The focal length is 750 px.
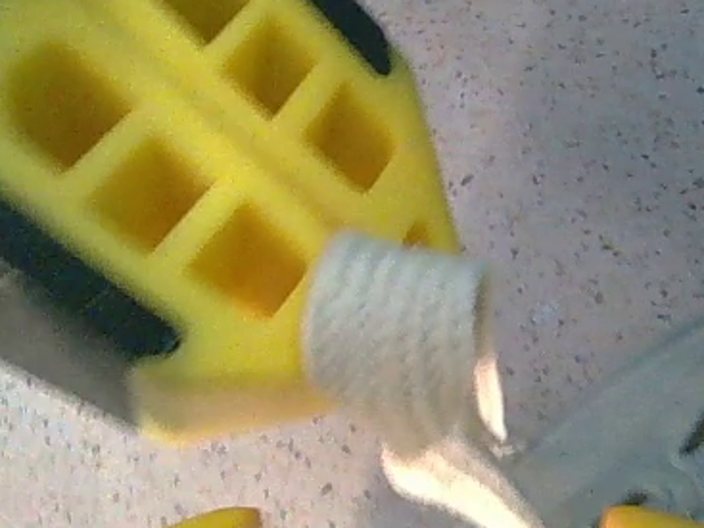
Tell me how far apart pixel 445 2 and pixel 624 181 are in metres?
0.126

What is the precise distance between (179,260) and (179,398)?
0.014 meters

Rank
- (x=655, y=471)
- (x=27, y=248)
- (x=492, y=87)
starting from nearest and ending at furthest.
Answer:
(x=27, y=248) → (x=655, y=471) → (x=492, y=87)

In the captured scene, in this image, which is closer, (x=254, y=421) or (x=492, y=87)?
(x=254, y=421)

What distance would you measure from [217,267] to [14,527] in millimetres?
275

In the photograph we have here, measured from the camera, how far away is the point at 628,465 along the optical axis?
173 mm

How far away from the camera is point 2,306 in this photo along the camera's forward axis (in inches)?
2.89

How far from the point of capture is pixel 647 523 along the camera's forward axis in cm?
8.0

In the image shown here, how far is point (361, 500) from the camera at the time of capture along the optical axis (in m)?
0.252

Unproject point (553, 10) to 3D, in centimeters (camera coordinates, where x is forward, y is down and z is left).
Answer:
(30.8, -10.6, -8.4)

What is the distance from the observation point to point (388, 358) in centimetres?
7.5

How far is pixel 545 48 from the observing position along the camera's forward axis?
0.301 metres

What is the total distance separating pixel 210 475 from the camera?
279 mm

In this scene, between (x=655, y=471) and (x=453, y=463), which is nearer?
(x=453, y=463)

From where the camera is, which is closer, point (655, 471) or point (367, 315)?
point (367, 315)

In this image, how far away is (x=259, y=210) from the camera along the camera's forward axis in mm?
79

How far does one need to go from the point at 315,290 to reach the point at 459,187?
8.58 inches

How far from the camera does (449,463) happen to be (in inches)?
3.47

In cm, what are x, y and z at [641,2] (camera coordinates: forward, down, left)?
(29.2, -10.5, -11.6)

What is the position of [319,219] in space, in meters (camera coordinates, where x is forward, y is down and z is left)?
(0.083, -0.005, 0.003)

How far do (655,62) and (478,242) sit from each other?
9.8 centimetres

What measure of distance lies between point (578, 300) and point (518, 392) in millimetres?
37

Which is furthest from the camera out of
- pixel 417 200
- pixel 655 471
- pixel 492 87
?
pixel 492 87
